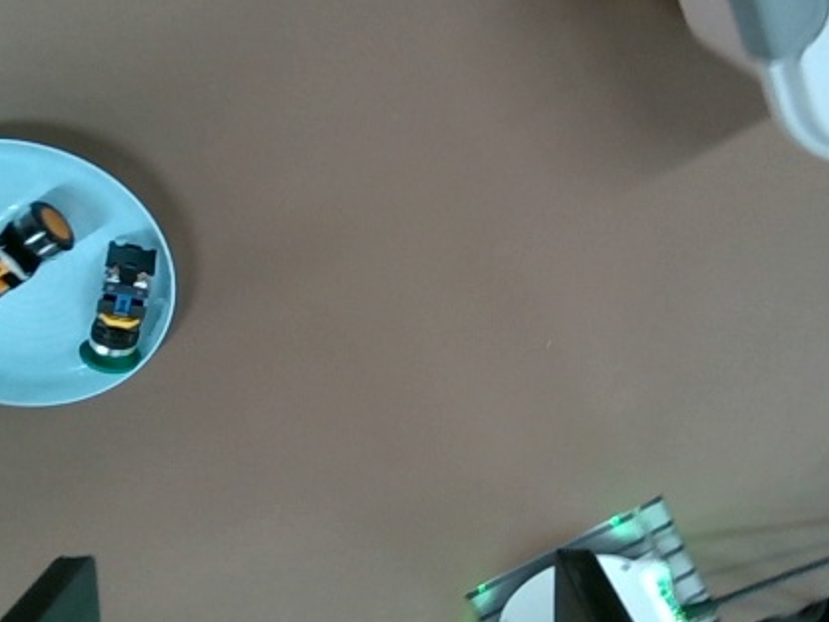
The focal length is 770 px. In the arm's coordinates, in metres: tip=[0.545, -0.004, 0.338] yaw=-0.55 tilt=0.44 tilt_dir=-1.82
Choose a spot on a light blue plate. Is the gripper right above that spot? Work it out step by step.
Light blue plate: at (8, 354)
Spot straight below the gripper: (280, 103)
Offset right in the image ≈ -0.193 m
Offset up in the image ≈ -0.157 m
Image right, in the arm's axes = (cos(yaw), sin(yaw)) = (cos(-0.55), sin(-0.55)) = (0.853, -0.523)
Image up, in the arm's axes = (-sin(yaw), cos(yaw)) = (0.523, 0.853)
Move = offset right · image right + offset up · image up = -0.193 · (0.853, -0.523) + (-0.157) · (0.523, 0.853) = (-0.247, -0.033) m
Target = tip + move = (0.545, -0.004) + (-0.247, -0.033) = (0.298, -0.037) m
Distance to move = √((-0.247)² + (-0.033)²) = 0.249 m
Lined up (within 0.02 m)? 0.249 ≥ 0.02, so no
